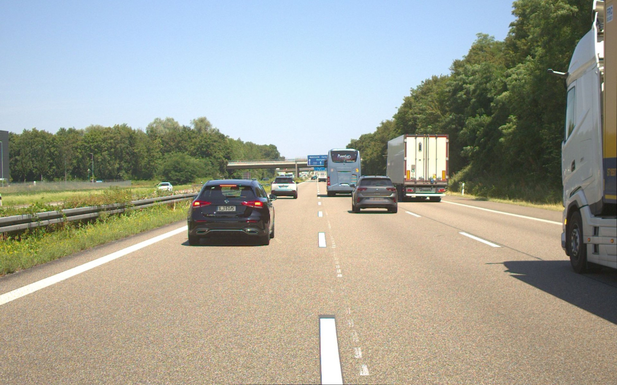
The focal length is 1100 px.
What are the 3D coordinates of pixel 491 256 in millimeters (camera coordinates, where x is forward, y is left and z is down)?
(20391, -3424, 1251)

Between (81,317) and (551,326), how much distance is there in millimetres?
4907

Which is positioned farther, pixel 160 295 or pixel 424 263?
pixel 424 263

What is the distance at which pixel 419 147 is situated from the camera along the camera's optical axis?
62.9 m

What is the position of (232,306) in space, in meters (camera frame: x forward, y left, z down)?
(12.72, 0.85, 1.36)

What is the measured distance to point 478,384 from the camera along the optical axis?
26.1ft

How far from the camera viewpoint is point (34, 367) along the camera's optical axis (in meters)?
8.68

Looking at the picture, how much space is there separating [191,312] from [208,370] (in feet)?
12.1

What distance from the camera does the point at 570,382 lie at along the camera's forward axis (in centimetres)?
815

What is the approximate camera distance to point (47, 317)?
38.6 feet

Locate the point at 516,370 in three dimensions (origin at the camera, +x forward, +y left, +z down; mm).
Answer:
(8578, -1637, 1407)

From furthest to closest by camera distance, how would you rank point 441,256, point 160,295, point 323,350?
point 441,256, point 160,295, point 323,350

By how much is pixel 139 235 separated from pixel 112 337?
1707cm

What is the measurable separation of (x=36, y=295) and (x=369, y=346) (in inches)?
225

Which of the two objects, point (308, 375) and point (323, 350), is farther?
point (323, 350)

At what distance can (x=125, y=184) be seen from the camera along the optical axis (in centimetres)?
3668

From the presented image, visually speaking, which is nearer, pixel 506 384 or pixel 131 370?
pixel 506 384

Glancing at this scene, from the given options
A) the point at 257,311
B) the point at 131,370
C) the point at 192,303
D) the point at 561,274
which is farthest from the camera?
the point at 561,274

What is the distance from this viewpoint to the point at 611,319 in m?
11.7

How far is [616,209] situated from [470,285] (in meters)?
2.25

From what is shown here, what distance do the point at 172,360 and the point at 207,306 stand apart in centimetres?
366

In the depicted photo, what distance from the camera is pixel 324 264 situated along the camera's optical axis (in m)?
18.7

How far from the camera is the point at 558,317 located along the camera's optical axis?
39.5ft
